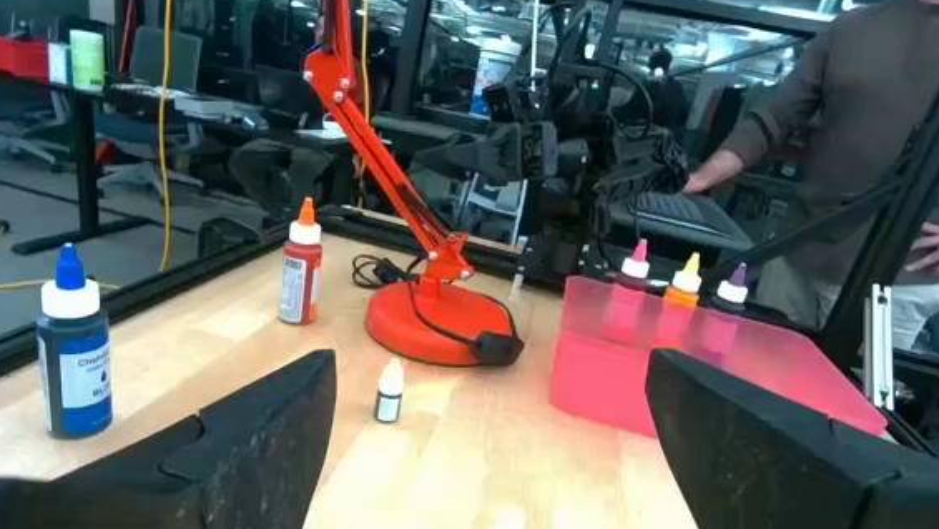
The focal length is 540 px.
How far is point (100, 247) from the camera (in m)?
2.62
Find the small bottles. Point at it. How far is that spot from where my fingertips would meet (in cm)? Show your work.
Where the fingertips would meet: pixel (496, 377), depth ≈ 11.0 cm
Small bottles: pixel (389, 391), depth ≈ 39.8 cm
Forward = object depth - fingertip depth = 39.8 - 11.0 = 28.8 cm
Right of the fingertips ≈ -5.2 cm
Down from the fingertips ≈ 6.1 cm
Straight-line distance = √(forward² + right² + down²) = √(28.8² + (-5.2)² + 6.1²) = 29.9 cm
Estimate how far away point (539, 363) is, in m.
0.54
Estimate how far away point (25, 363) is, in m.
0.38
